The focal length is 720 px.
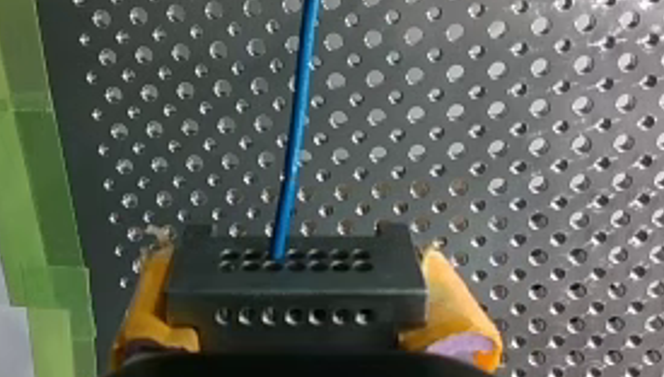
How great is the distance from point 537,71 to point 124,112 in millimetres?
214

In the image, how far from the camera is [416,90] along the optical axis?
1.220 ft

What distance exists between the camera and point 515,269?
39.9 cm

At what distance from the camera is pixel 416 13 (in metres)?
0.360

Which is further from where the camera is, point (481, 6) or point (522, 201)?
point (522, 201)

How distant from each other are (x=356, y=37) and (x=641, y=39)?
0.443ft

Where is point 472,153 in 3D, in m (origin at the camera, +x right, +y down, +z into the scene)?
(0.072, -0.018, 0.380)

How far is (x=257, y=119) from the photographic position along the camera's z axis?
38.2 centimetres

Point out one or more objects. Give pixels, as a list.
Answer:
- connector [298,276]

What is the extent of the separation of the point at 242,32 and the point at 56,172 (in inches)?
5.24

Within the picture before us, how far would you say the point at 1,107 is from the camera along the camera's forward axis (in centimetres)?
38.9

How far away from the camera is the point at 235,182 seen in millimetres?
393

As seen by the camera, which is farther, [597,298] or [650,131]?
[597,298]

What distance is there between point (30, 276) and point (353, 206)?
7.73 inches

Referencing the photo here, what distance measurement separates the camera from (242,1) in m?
0.363

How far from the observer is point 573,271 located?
397 mm

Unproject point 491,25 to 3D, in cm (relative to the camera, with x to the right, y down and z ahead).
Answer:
(7.7, -8.0, 36.0)

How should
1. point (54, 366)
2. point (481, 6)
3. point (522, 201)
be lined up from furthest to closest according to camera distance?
point (54, 366) → point (522, 201) → point (481, 6)
